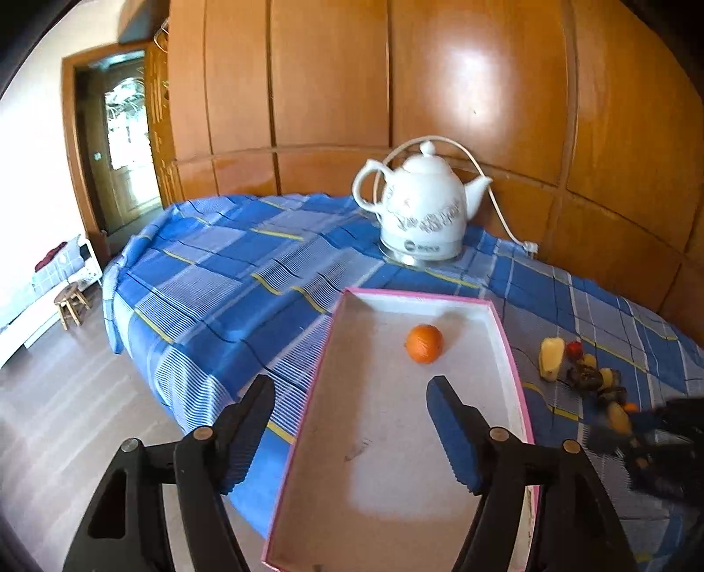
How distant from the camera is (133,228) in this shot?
2744 millimetres

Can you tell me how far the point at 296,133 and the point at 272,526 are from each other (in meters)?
0.81

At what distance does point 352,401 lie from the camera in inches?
9.30

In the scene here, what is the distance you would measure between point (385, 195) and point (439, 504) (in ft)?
1.39

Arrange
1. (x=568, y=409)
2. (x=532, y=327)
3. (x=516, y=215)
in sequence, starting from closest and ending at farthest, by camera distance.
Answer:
(x=568, y=409), (x=532, y=327), (x=516, y=215)

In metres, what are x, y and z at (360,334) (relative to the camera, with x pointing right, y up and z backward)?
(0.012, -0.031, -0.303)

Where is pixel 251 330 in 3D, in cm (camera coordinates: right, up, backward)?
(-10.8, -2.6, -28.2)

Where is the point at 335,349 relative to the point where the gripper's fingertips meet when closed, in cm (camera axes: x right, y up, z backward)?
(-1.5, -0.9, -14.3)

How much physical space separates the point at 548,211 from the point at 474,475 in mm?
568

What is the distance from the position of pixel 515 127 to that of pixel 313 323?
0.52 metres

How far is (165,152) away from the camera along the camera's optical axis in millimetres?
1622

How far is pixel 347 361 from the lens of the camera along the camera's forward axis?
0.27m

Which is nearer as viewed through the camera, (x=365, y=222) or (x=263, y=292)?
(x=263, y=292)

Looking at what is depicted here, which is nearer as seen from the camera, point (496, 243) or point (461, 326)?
point (461, 326)

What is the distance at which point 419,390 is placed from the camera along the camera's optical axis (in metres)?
0.24

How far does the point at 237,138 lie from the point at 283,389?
2.885 ft

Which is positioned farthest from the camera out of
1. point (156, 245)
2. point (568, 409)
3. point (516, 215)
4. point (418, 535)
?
point (156, 245)

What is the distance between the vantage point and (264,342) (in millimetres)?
282

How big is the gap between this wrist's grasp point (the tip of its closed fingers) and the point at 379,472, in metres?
0.11

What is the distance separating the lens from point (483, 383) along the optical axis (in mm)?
242

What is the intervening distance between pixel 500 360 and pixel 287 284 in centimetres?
29.7

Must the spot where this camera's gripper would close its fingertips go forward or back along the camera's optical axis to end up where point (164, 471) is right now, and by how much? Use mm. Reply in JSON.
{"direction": "back", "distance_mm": 75}

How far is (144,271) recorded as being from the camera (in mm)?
460

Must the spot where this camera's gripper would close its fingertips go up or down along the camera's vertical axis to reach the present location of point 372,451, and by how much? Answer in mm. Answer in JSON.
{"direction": "down", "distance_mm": 83}

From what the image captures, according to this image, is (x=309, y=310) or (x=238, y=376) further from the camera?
(x=309, y=310)

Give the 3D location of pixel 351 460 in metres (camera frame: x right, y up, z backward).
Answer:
(0.001, -0.123, -0.191)

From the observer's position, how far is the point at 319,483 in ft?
0.57
